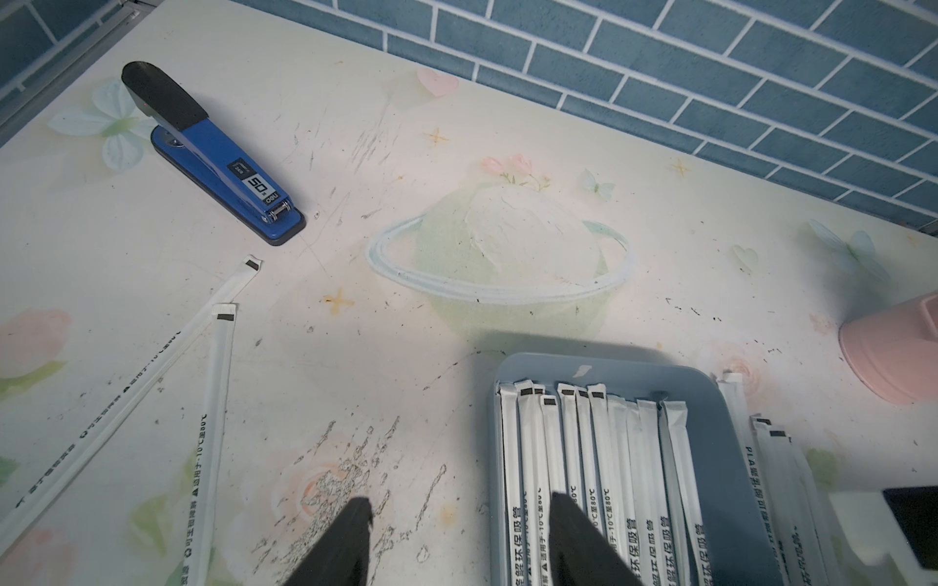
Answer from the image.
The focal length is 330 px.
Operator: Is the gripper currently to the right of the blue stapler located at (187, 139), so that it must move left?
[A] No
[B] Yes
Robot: [B]
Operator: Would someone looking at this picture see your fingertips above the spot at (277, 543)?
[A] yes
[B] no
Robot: [A]
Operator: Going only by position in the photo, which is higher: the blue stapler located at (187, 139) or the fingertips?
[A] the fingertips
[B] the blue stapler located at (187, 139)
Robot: [B]
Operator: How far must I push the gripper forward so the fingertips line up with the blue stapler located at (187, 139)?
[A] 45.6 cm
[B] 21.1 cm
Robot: [B]
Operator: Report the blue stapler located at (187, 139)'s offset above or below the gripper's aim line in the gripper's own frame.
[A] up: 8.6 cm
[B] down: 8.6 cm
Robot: [A]
